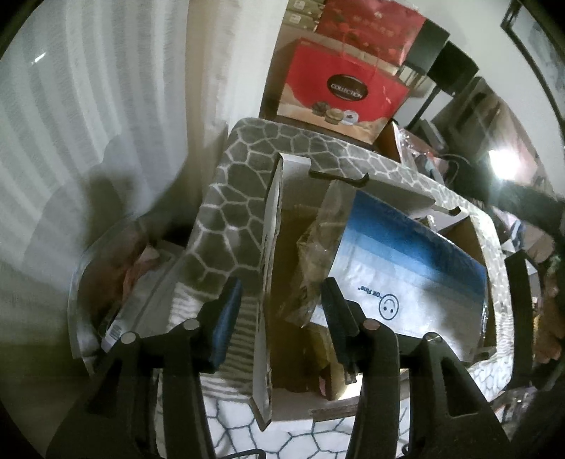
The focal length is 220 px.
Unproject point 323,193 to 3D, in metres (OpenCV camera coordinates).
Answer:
(0.036, -0.032, 0.190)

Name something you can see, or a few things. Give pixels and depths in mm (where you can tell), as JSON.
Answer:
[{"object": "crinkled clear wrapper", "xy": [311, 255]}, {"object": "open cardboard box", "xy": [267, 219]}, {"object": "grey pebble-patterned mat", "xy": [232, 197], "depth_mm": 207}, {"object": "red bag", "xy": [367, 24]}, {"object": "clear plastic tub", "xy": [104, 283]}]

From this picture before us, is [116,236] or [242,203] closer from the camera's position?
[242,203]

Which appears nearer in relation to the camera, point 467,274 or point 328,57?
point 467,274

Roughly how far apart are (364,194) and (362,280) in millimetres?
57

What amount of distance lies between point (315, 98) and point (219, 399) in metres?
0.64

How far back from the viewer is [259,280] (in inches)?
6.94

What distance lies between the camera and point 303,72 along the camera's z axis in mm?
449

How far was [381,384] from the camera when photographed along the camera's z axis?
0.05 meters

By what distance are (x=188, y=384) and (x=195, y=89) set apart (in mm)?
324

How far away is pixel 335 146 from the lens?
279 millimetres

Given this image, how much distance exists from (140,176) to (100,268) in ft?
0.65

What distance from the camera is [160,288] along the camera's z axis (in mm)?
406

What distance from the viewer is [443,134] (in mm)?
810

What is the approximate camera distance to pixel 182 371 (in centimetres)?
5.3

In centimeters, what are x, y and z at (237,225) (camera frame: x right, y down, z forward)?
(-4.0, -0.4, 19.5)

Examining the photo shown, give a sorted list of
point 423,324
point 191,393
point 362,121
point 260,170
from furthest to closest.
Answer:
point 362,121
point 260,170
point 423,324
point 191,393

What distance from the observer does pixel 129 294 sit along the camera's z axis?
383 mm
